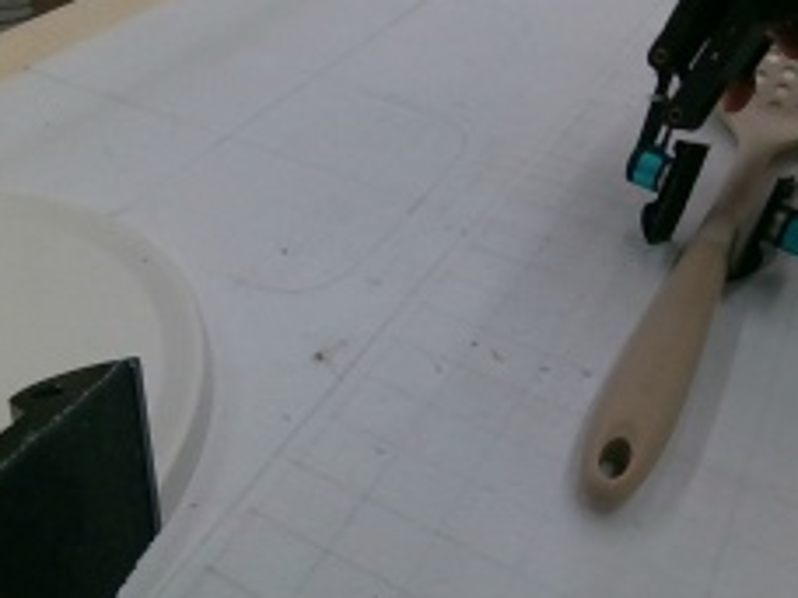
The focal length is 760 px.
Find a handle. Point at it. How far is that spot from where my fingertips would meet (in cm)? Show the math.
Where the fingertips would meet: at (506, 400), depth ≈ 11.4 cm
Handle: at (645, 389), depth ≈ 23.2 cm
Forward = object depth − fingertip depth = 23.2 − 11.4 = 11.8 cm
Right of the fingertips ≈ 5.3 cm
Down from the fingertips ≈ 0.5 cm
Distance = √(forward² + right² + down²) = √(11.8² + 5.3² + 0.5²) = 12.9 cm
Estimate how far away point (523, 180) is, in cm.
33.9
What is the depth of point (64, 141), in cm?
34.3
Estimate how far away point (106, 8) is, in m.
0.450
